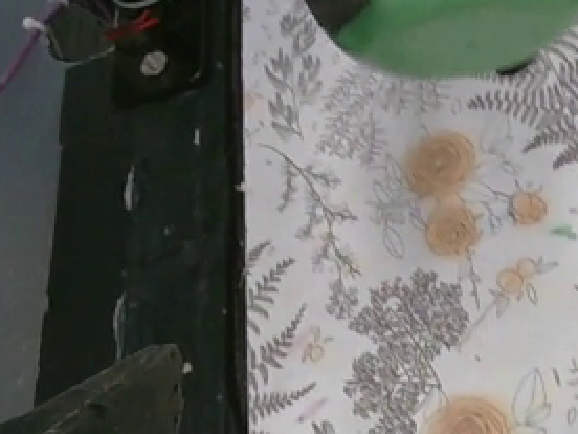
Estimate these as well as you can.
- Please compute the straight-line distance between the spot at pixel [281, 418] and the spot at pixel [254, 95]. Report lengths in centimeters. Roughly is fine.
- Somewhere around 20 cm.
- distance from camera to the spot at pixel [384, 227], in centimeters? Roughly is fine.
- It's about 42 cm away.
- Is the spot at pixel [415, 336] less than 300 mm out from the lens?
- Nope
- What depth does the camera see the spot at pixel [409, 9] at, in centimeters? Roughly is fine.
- Around 19 cm.
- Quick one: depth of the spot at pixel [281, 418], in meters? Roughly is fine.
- Around 0.40 m.
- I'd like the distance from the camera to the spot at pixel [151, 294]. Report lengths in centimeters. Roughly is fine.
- 48 cm.
